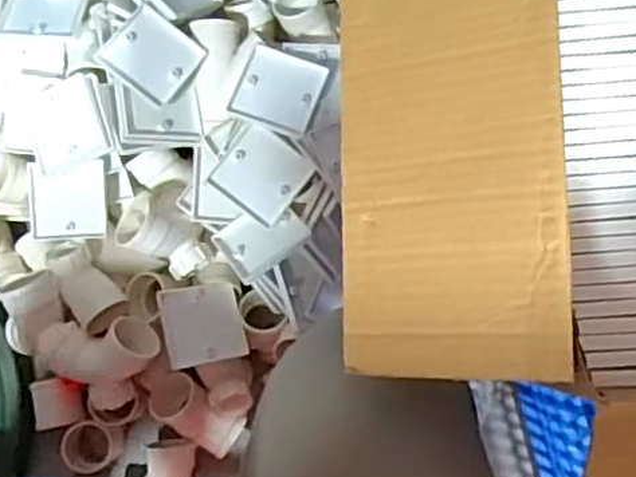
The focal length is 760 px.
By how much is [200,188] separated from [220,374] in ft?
0.676

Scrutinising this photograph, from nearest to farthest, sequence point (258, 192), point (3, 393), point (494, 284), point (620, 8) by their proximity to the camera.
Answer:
point (494, 284), point (620, 8), point (258, 192), point (3, 393)

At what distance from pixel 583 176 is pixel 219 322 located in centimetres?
47.4

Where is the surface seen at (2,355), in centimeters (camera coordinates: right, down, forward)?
(-36.4, 13.5, 89.0)

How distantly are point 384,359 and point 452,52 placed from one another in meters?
0.155

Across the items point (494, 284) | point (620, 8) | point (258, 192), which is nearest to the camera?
point (494, 284)

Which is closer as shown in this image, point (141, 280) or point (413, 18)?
point (413, 18)

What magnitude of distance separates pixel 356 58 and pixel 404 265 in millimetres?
111

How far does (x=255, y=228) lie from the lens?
0.780 m

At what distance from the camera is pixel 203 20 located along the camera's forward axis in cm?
80.2

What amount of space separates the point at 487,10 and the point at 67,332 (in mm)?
597

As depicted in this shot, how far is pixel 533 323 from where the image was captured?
0.341 metres

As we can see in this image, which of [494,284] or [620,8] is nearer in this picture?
[494,284]

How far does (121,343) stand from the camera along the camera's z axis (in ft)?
2.553

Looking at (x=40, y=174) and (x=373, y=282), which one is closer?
(x=373, y=282)

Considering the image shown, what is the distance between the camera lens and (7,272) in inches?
35.03

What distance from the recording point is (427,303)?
0.366 meters

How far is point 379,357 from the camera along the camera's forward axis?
1.240ft

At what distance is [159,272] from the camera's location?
2.710 feet

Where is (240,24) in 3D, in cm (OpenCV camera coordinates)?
(-8.4, -23.4, 83.3)

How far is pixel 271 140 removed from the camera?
0.779 m

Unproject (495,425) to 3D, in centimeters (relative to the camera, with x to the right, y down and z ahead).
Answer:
(20.8, 21.9, 88.3)

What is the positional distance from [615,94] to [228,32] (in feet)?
1.554
